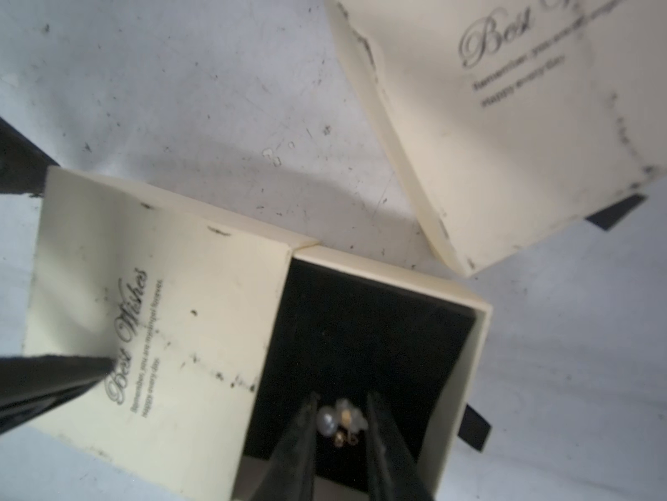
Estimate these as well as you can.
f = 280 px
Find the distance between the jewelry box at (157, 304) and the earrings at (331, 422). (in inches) about 2.5 in
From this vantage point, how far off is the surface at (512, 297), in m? about 0.100 m
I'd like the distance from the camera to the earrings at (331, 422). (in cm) about 9.0 cm
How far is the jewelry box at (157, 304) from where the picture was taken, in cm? about 8.4 cm
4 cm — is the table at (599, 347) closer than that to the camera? no
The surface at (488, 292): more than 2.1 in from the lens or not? yes
